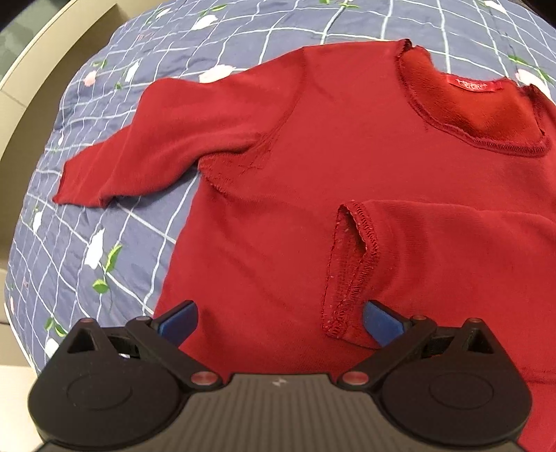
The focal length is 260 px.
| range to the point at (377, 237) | 13.6 cm |
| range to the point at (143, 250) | 21.7 cm |
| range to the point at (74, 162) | 32.8 cm |
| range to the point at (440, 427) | 3.6 cm |
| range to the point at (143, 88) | 31.8 cm |
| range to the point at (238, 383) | 5.8 cm |
